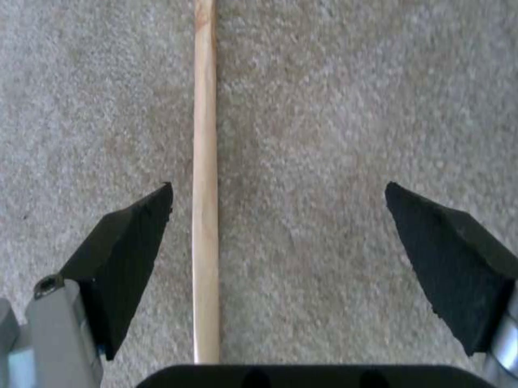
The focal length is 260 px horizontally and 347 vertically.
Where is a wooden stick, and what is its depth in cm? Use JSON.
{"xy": [206, 215], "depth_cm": 16.2}
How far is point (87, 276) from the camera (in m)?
0.07
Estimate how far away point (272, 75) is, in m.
0.15
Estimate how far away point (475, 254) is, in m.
0.07
